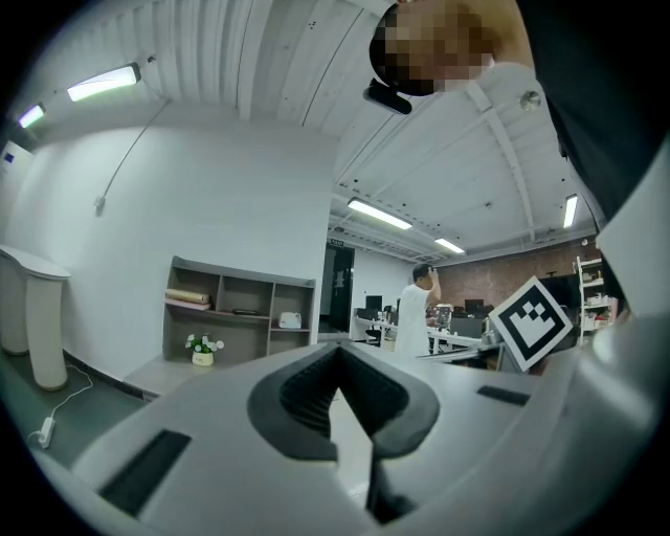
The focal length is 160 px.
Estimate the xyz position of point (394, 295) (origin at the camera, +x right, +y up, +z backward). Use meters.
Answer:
(1.718, -0.810, -4.446)

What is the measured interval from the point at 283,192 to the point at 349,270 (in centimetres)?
324.2

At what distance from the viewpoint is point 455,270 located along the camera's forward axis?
4.15 m

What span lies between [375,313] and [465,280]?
10.117 feet

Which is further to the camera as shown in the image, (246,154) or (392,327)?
(392,327)

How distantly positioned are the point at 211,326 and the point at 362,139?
2.09 meters

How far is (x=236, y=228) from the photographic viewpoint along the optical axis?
891mm

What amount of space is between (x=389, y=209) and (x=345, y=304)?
2.50 meters

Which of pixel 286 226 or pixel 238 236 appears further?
pixel 286 226

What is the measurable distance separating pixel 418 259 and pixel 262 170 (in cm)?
490.0

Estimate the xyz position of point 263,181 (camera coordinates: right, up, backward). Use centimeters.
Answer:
(-52.6, 63.1, -100.2)

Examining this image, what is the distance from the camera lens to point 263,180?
1003 mm

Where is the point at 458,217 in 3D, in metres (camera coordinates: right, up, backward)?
(2.310, 0.969, -2.468)

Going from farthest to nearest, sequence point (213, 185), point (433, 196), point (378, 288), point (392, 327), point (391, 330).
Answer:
point (378, 288), point (391, 330), point (392, 327), point (433, 196), point (213, 185)

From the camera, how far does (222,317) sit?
0.80 meters

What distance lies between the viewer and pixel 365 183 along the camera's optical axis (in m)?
2.08

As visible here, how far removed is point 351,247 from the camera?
425.0 cm

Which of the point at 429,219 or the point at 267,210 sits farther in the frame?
the point at 429,219

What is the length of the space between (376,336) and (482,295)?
3.21 meters

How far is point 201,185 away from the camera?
2.614 ft

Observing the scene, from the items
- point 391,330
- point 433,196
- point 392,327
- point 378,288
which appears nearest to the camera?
point 433,196

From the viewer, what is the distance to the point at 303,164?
3.839 feet

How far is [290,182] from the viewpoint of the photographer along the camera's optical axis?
1100 millimetres
